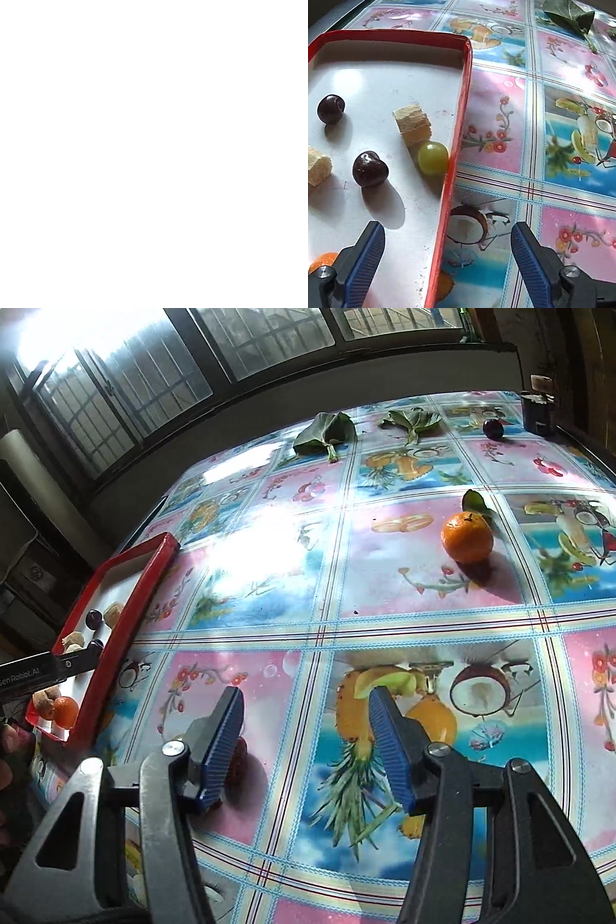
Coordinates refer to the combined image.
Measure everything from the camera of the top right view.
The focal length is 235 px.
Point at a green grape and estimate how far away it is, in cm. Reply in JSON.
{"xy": [433, 157], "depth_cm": 17.3}
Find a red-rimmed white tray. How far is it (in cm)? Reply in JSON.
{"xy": [455, 150], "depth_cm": 16.5}
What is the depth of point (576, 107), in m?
0.239
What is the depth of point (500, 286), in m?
0.148
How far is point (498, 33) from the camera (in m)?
0.307
